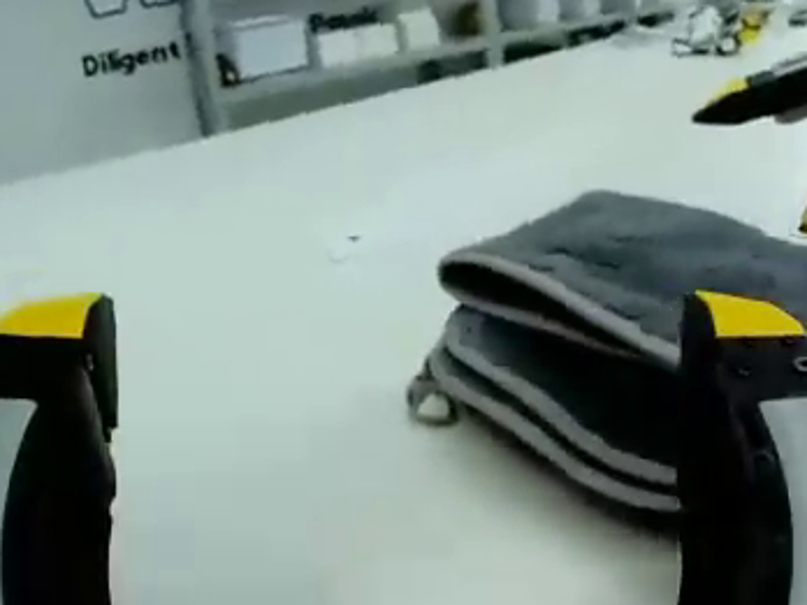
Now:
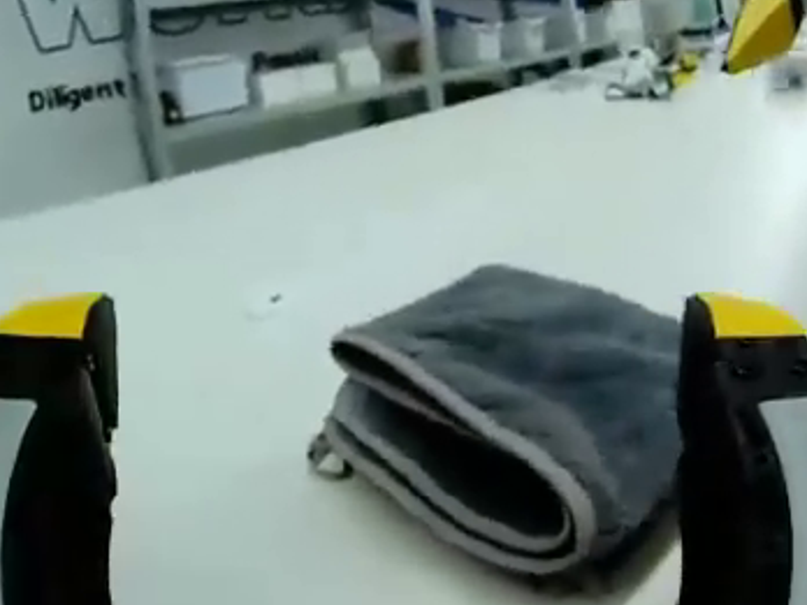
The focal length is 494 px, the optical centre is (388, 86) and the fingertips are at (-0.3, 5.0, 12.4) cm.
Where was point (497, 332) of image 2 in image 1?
[626, 249]
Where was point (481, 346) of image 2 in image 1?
[609, 264]
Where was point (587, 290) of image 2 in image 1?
[703, 213]
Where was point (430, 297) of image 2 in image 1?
[541, 220]
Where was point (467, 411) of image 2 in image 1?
[613, 322]
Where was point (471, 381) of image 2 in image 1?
[610, 294]
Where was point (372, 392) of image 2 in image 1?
[489, 319]
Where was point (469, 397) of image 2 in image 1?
[613, 308]
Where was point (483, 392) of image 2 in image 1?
[625, 304]
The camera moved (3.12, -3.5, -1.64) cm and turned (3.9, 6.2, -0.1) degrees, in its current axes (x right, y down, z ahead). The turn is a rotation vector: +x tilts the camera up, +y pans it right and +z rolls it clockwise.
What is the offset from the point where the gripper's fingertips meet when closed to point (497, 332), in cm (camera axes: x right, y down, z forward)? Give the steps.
Match in image 1: (626, 249)
Lens distortion: too large to triangulate
Estimated depth ≈ 22.0 cm
Right of the camera ≈ 5.4 cm
Down from the camera ≈ 12.3 cm
Offset = (right, down, depth) - fingertips = (5.4, 12.3, 22.0) - (-0.3, 5.0, 12.4) = (5.7, 7.3, 9.6) cm
Between the fingers? no
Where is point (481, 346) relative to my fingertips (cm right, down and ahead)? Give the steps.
Match in image 1: (609, 264)
Lens distortion: too large to triangulate
Estimated depth ≈ 21.1 cm
Right of the camera ≈ 4.5 cm
Down from the camera ≈ 12.6 cm
Offset = (right, down, depth) - fingertips = (4.5, 12.6, 21.1) - (-0.3, 5.0, 12.4) = (4.8, 7.6, 8.7) cm
Between the fingers? no
